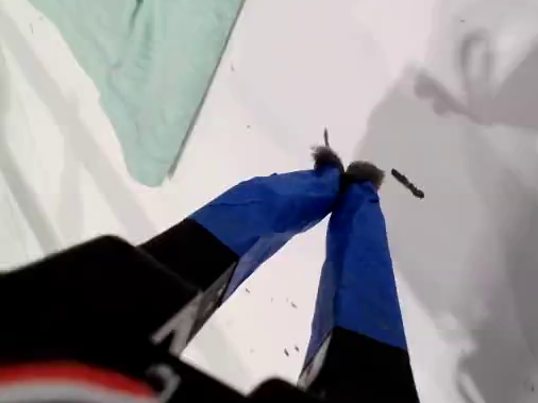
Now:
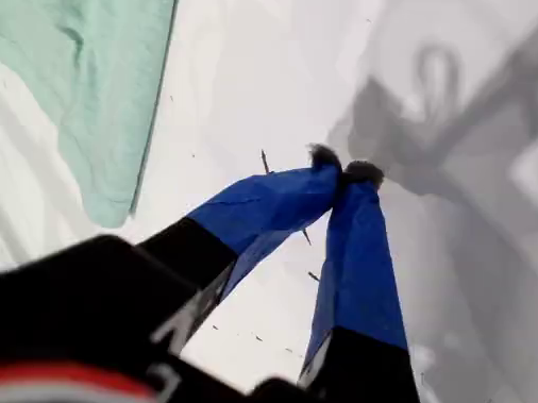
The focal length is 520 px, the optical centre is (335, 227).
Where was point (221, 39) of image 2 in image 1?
[295, 18]
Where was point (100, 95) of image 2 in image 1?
[155, 55]
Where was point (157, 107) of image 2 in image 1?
[216, 75]
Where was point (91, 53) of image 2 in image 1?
[151, 13]
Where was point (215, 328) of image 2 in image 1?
[248, 291]
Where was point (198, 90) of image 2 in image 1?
[263, 64]
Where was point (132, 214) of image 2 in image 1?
[170, 176]
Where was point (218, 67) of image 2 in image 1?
[288, 44]
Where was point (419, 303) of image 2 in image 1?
[466, 289]
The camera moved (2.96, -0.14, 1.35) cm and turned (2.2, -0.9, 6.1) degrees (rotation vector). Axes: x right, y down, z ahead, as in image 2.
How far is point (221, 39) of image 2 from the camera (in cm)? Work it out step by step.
Match in image 1: (295, 18)
Lens distortion: small
With the camera's turn undone = (295, 18) rotated by (-2.2, 0.9, -6.1) degrees = (283, 46)
Shift in x = 283 - 221 = 62 px
Pixels from centre = 283 - 335 = -52 px
Depth = (focal length · move right - pixels from centre · move ahead) / shift = (520 · 2.96 - (-52) · 1.35) / 62 = (1539.2 - (-70.2)) / 62 = 1609.4 / 62 = 26.0 cm
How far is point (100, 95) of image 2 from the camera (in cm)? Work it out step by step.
Match in image 1: (155, 55)
Lens distortion: small
With the camera's turn undone = (155, 55) rotated by (-2.2, 0.9, -6.1) degrees = (150, 97)
Shift in x = 150 - 100 = 50 px
Pixels from centre = 150 - 335 = -185 px
Depth = (focal length · move right - pixels from centre · move ahead) / shift = (520 · 2.96 - (-185) · 1.35) / 50 = (1539.2 - (-249.75)) / 50 = 1788.95 / 50 = 35.8 cm
